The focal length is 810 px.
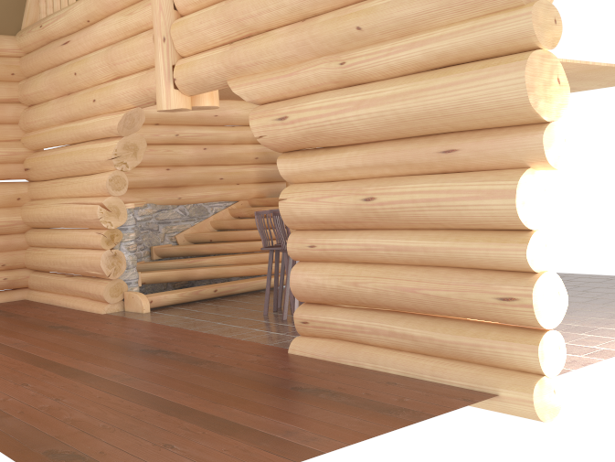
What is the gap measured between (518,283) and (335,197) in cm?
210

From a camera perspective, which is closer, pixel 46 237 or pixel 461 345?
pixel 461 345

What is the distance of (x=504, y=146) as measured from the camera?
5.82 metres

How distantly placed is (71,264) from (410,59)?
7525 mm

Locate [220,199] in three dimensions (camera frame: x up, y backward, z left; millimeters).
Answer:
(539, -14068, 1482)

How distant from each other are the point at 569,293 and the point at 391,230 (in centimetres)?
456

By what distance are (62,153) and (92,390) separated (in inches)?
252

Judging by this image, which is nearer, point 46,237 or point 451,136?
point 451,136

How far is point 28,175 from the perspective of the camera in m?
13.9

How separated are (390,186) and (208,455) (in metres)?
2.75

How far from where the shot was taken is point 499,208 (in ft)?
18.9

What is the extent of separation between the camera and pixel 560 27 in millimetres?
5681

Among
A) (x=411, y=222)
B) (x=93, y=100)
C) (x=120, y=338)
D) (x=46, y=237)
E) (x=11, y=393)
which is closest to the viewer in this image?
(x=411, y=222)

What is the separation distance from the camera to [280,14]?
25.8 feet

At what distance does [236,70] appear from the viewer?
28.0 ft

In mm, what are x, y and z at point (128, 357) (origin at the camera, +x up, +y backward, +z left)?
(-1250, -8307, 1774)

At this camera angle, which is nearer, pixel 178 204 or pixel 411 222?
pixel 411 222

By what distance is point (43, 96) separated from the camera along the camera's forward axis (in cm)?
1308

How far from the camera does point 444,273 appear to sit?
6.36 metres

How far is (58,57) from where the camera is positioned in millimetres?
12522

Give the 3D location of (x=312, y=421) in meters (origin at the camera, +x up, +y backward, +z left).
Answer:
(-1.28, -5.57, -0.04)

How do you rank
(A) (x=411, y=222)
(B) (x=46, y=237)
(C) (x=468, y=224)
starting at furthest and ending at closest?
1. (B) (x=46, y=237)
2. (A) (x=411, y=222)
3. (C) (x=468, y=224)

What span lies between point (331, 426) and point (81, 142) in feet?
26.8
